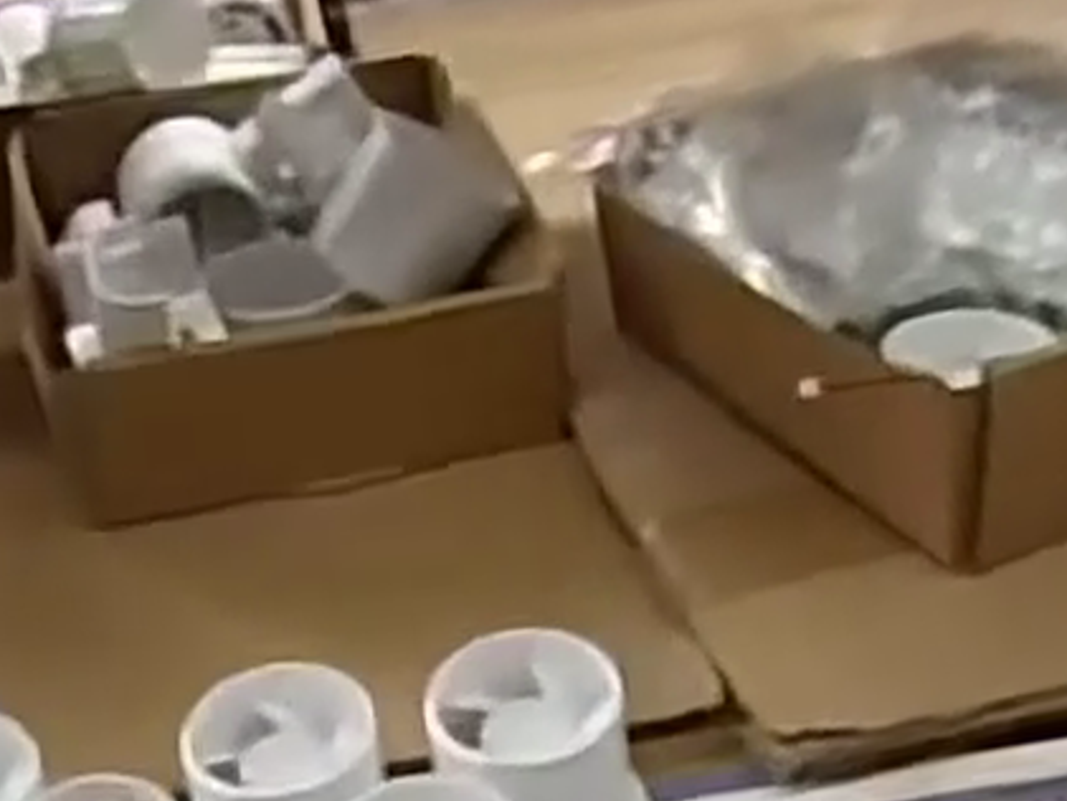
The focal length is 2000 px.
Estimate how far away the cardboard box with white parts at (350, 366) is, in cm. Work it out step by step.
Edge pixels: (23, 341), (556, 253)
Real span ≈ 20.7 cm
Span in the image = √((556 - 23)² + (341 - 253)²) = 540 px
Distance from the camera = focal length × real span / span in the image = 2000 × 20.7 / 540 = 76.7 cm
